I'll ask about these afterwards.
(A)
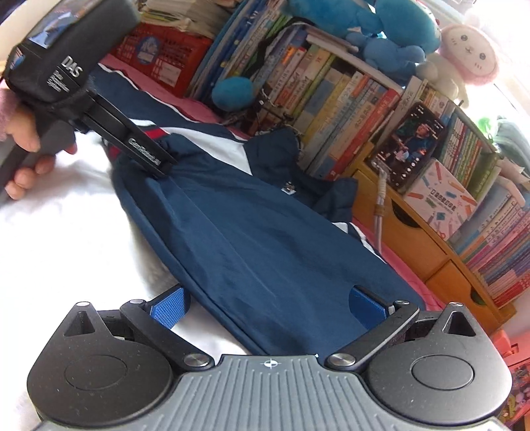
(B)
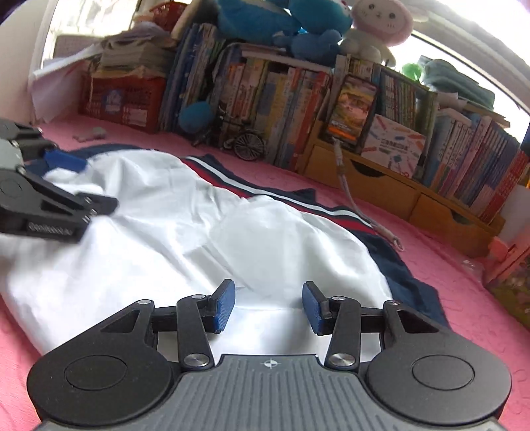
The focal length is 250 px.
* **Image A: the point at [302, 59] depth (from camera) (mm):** 377
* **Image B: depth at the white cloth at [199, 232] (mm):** 178
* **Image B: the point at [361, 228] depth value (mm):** 272
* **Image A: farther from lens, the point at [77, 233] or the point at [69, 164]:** point at [69, 164]
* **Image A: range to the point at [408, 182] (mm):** 381
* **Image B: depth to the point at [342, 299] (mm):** 97
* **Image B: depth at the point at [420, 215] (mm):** 439
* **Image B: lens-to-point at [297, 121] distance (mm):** 482
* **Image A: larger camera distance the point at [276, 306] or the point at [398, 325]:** point at [276, 306]
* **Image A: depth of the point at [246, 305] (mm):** 150
